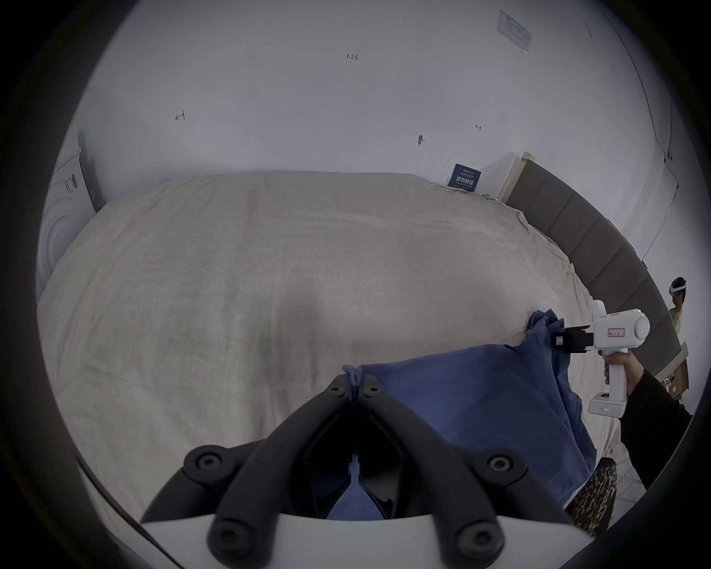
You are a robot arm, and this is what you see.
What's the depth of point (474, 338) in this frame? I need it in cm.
Roughly 31.4 cm from the viewpoint.

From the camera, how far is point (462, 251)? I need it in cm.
Point (462, 251) sits about 47.1 cm away.

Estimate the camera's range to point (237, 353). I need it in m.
Depth: 0.231 m.

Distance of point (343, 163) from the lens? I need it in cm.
Roughly 75.4 cm from the viewpoint.

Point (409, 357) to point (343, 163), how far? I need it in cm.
It's about 76.9 cm.

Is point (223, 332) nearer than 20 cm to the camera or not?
no

